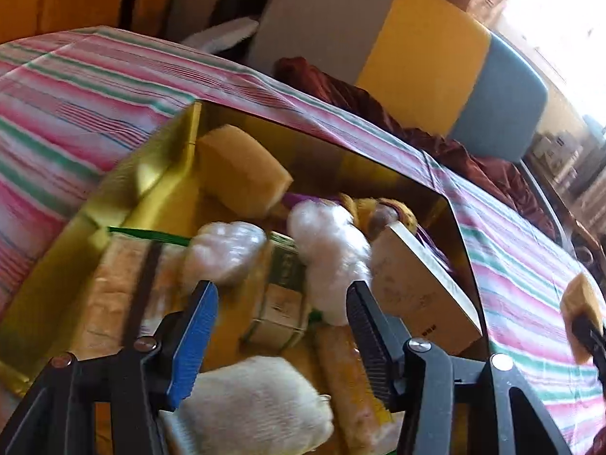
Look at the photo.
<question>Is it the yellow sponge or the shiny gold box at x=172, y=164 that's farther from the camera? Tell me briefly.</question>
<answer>The shiny gold box is deeper.</answer>
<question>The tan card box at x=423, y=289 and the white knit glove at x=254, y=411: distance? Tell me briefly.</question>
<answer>About 12.0 centimeters.</answer>
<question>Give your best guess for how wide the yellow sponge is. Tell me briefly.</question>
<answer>Roughly 7.8 centimeters.</answer>
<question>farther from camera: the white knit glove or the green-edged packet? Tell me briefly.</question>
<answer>Probably the green-edged packet.</answer>
